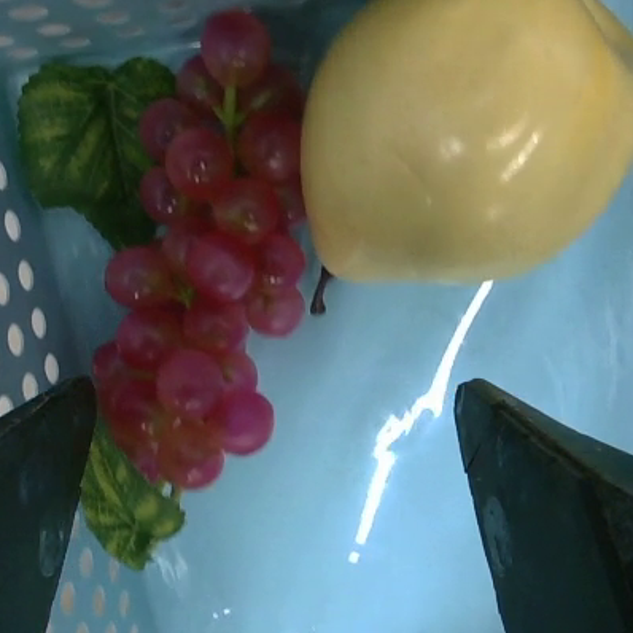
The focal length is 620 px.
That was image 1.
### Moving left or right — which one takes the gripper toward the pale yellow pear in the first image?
Right

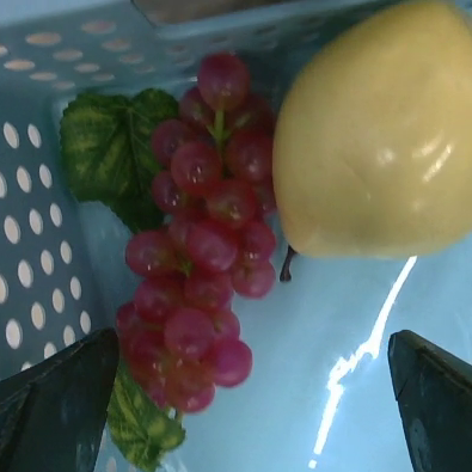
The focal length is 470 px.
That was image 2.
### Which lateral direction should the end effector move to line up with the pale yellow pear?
Right

